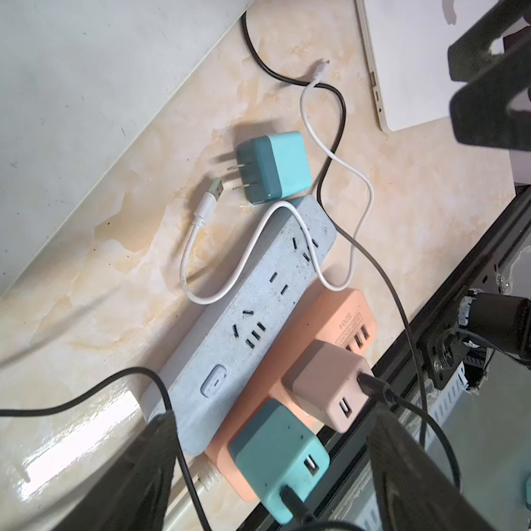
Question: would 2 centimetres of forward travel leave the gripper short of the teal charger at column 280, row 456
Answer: Yep.

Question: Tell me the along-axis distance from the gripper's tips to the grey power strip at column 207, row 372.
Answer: 7.7 centimetres.

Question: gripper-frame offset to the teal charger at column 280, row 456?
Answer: 0.7 centimetres right, 7.7 centimetres down, 4.3 centimetres forward.

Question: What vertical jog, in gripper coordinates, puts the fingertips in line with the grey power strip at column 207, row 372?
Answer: 5.4 centimetres down.

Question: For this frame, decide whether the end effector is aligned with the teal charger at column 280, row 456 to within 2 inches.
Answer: Nope.

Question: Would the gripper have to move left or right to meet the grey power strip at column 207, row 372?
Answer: Left.

